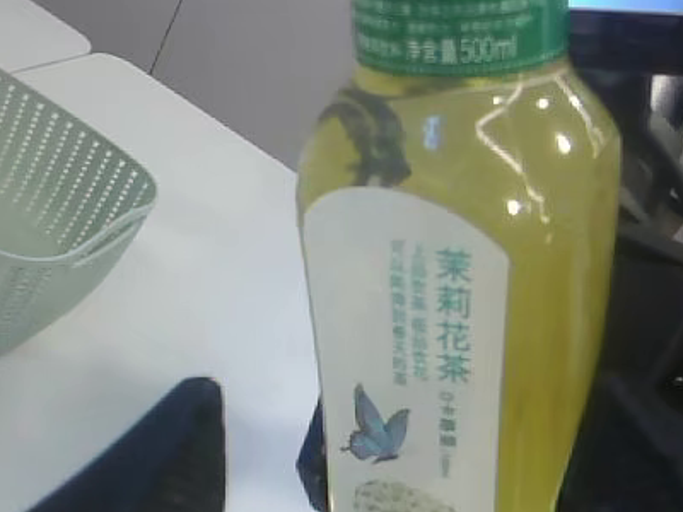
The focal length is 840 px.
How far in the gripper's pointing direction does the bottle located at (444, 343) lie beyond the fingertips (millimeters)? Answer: Looks like 53 millimeters.
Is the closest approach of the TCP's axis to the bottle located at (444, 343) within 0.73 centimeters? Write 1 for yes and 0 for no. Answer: 0
